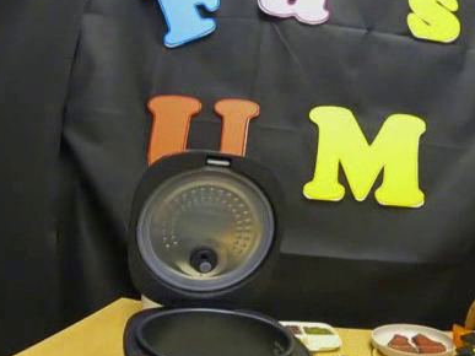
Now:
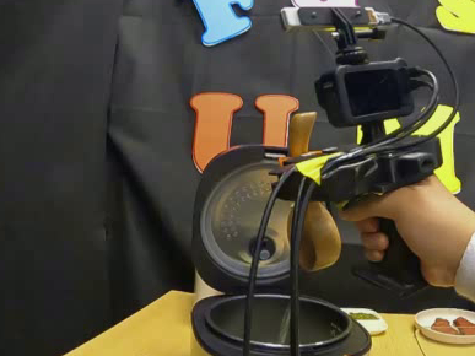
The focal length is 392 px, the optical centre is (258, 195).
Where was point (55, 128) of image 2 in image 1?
[10, 127]
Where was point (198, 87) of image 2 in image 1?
[157, 89]
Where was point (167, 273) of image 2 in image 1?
[118, 279]
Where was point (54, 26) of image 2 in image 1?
[16, 22]
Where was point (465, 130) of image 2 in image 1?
[431, 141]
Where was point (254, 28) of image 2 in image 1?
[218, 31]
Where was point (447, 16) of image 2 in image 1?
[418, 24]
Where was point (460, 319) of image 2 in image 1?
[420, 336]
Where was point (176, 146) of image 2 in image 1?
[131, 149]
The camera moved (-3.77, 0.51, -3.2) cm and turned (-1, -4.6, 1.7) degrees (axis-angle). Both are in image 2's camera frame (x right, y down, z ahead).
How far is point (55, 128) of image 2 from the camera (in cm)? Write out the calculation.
Same point in image 1: (10, 127)
Lens distortion: too large to triangulate
Depth ≈ 93.7 cm
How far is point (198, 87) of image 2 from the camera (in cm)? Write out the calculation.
Same point in image 1: (157, 89)
Lens distortion: too large to triangulate
Depth ≈ 111.5 cm
